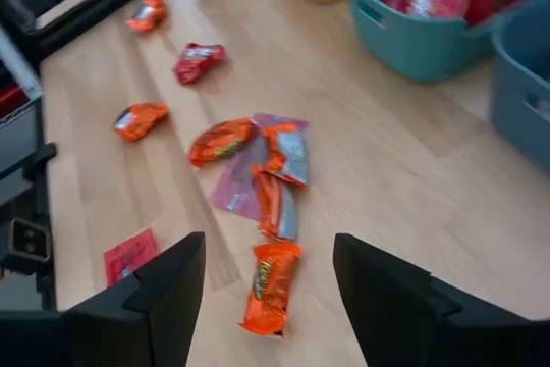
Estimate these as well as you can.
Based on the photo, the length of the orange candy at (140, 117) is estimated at 2.2 in.
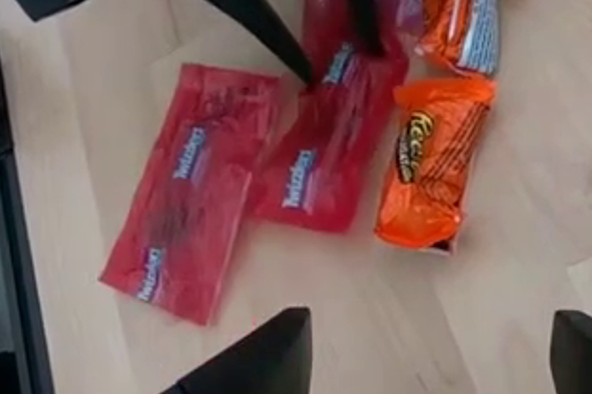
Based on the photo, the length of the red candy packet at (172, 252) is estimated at 4.4 in.
